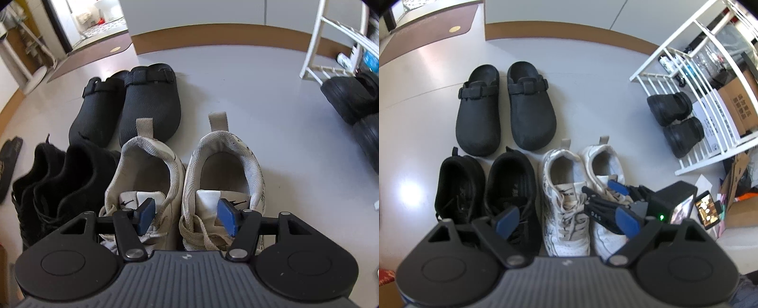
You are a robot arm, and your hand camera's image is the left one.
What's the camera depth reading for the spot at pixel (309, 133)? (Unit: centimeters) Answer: 29.6 cm
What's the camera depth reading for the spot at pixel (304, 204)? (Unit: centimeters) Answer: 23.1 cm
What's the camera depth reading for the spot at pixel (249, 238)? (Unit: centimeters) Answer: 6.6 cm
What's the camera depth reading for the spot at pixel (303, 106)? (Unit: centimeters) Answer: 33.6 cm
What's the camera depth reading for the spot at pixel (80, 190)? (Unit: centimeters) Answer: 18.5 cm
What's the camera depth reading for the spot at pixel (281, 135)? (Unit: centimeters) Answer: 30.3 cm
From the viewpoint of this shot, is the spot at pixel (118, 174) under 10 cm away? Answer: no
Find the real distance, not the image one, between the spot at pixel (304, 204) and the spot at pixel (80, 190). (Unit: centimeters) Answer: 32.4 cm
